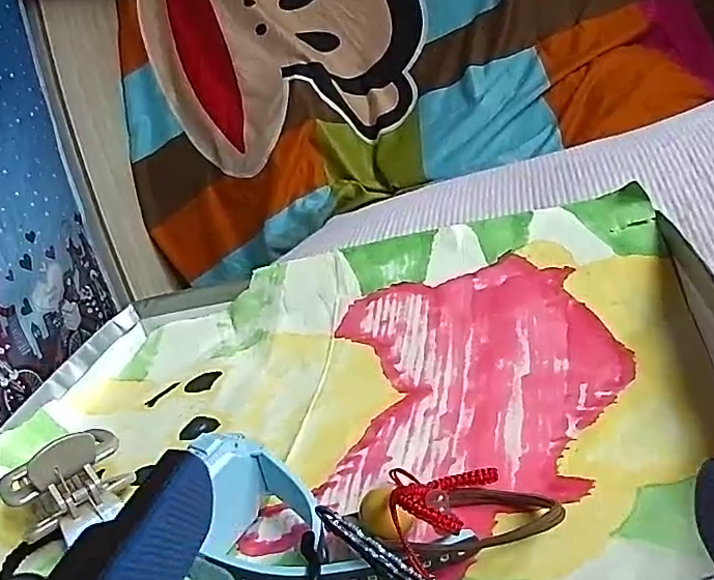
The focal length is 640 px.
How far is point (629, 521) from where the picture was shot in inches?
6.98

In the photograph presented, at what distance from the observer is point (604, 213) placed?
1.061 ft

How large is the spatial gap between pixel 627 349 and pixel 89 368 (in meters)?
0.309

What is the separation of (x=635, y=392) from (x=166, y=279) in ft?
4.398

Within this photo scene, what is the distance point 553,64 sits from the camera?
1.184 meters

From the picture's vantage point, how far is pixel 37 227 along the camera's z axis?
3.400ft

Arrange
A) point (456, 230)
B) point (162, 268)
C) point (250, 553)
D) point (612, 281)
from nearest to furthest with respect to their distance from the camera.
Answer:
point (250, 553) < point (612, 281) < point (456, 230) < point (162, 268)

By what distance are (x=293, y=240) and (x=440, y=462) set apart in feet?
3.518

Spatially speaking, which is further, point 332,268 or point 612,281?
point 332,268

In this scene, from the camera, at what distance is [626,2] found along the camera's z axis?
1.177 metres

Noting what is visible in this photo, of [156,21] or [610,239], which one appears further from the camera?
[156,21]

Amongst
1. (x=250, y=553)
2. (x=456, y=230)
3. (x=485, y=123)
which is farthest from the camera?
(x=485, y=123)

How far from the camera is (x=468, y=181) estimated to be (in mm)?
495

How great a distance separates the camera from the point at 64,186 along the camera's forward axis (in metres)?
1.145

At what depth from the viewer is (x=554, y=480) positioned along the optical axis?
0.206m

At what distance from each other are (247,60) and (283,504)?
4.122ft

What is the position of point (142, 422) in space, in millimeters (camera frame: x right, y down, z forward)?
(-119, 72, 333)

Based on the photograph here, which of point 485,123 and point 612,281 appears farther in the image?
point 485,123

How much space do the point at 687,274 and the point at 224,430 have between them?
9.11 inches

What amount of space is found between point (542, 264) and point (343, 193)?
0.970 m

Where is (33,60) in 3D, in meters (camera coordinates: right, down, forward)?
(-0.664, -0.448, 1.104)

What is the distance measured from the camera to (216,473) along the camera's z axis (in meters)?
0.209

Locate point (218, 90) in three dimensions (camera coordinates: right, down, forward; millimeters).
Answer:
(-313, -431, 1330)
